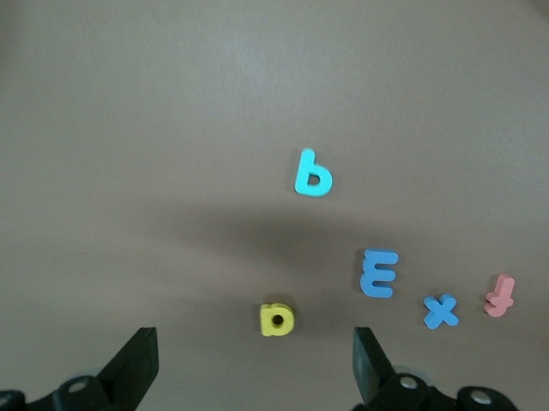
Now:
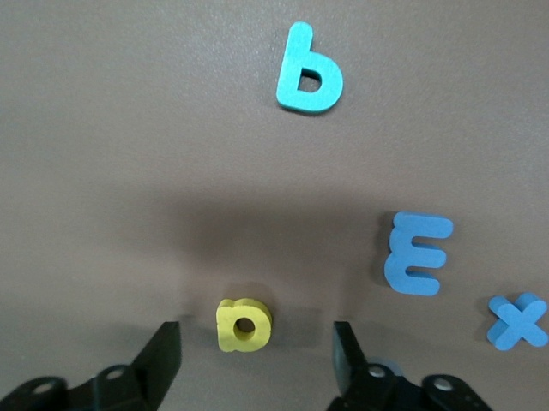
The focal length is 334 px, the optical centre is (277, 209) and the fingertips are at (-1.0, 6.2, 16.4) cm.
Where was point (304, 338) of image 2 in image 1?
[313, 326]
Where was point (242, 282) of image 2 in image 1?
[275, 293]
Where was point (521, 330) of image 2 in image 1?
[442, 316]
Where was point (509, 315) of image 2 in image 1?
[434, 307]
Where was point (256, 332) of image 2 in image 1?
[285, 323]
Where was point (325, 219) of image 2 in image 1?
[324, 254]
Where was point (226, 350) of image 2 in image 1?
[266, 335]
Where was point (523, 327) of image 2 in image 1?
[443, 314]
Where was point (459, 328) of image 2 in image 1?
[407, 317]
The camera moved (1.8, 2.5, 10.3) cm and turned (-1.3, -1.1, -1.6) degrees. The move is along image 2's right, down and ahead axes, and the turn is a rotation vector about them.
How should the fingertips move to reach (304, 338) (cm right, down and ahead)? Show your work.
Same point in image 1: (313, 326)
Lens distortion: small
With the camera's turn undone = (313, 326) rotated by (1.3, 1.1, 1.6) degrees = (316, 319)
Parallax in y = 319 - 338 = -19 px
Pixels from centre = 319 - 209 = 110 px
Depth = (focal length * move down - pixels from centre * move ahead) / parallax = (334 * 2.5 - 110 * 10.3) / (-19) = (835 - 1133) / (-19) = -298 / (-19) = 15.7 cm
Right of the camera = (x - centre x) * depth / focal length = (304 - 277) * 15.7 / 334 = 1.3 cm
Down from the camera = (y - centre y) * depth / focal length = (338 - 209) * 15.7 / 334 = 6.1 cm
From the fingertips = (right, down, depth) - fingertips = (1.3, 6.1, 15.7) - (-1.0, 6.2, 16.4) = (2.3, -0.1, -0.7) cm
If I closed now, would that point be between the fingertips? maybe
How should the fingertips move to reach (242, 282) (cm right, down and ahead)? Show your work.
Same point in image 1: (275, 293)
Lens distortion: small
With the camera's turn undone = (275, 293) rotated by (1.3, 1.1, 1.6) degrees = (279, 285)
Parallax in x = 279 - 242 = 37 px
Pixels from centre = 279 - 277 = 2 px
Depth = (focal length * move right - pixels from centre * move ahead) / parallax = (334 * 1.8 - 2 * 10.3) / 37 = (601.2 - 20.6) / 37 = 580.6 / 37 = 15.7 cm
Right of the camera = (x - centre x) * depth / focal length = (242 - 277) * 15.7 / 334 = -1.6 cm
Down from the camera = (y - centre y) * depth / focal length = (282 - 209) * 15.7 / 334 = 3.4 cm
From the fingertips = (right, down, depth) - fingertips = (-1.6, 3.4, 15.7) - (-1.0, 6.2, 16.4) = (-0.6, -2.8, -0.7) cm
If I closed now, would that point be between the fingertips? no
